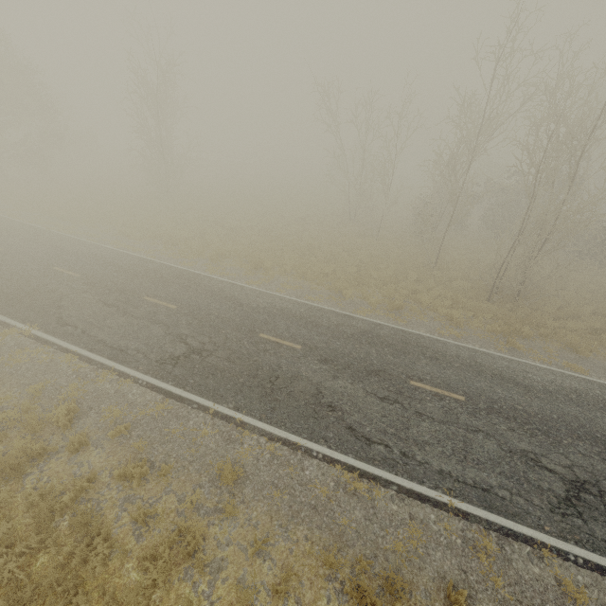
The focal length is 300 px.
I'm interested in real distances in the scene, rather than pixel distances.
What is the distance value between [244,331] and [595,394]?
1316 cm

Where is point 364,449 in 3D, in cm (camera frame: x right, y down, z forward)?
(166, 397, 822)

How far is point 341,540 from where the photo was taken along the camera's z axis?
6.50 meters

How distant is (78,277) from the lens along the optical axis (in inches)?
575

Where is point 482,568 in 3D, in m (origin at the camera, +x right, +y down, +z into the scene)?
(3.73, 5.53, 6.30)

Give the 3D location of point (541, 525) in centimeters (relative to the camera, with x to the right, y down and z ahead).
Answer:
(549, 512, 699)

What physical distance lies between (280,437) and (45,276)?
14101mm

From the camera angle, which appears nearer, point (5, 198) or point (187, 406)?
point (187, 406)

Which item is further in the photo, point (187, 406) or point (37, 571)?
point (187, 406)

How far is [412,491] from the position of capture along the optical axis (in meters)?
7.41

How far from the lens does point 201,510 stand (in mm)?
6730

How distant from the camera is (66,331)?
11.2 meters

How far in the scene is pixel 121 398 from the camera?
30.0 ft

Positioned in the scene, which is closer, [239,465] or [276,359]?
[239,465]

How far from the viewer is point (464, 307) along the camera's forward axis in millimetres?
16578

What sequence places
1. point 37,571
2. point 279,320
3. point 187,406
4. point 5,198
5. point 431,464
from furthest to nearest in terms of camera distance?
point 5,198, point 279,320, point 187,406, point 431,464, point 37,571

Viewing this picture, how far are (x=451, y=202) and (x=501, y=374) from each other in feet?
39.7

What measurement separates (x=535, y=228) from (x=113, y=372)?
2008 cm

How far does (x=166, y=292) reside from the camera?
1426cm

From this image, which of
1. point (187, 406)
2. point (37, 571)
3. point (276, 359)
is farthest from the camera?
point (276, 359)

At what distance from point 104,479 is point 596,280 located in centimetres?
2925

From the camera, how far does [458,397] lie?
1012 centimetres

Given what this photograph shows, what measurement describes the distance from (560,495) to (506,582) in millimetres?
2864
